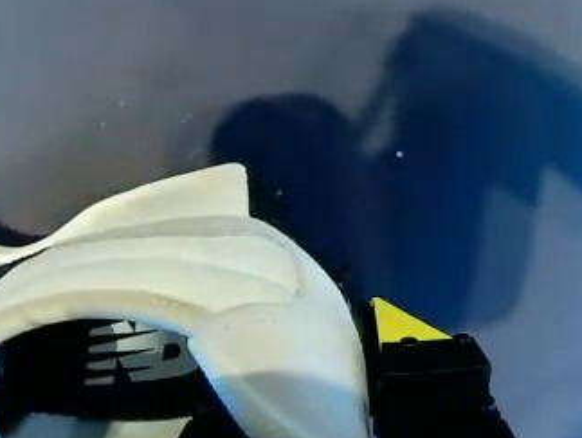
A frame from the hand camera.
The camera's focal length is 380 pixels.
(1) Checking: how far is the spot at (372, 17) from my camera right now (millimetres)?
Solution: 170 millimetres
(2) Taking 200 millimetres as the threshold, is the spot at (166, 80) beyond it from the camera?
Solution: no
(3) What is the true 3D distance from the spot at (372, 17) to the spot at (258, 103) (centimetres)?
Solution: 7.4 centimetres
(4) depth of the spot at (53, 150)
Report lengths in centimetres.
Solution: 16.2 centimetres
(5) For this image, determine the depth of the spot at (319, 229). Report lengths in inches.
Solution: 7.1 inches
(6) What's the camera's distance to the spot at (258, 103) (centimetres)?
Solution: 17.0 centimetres
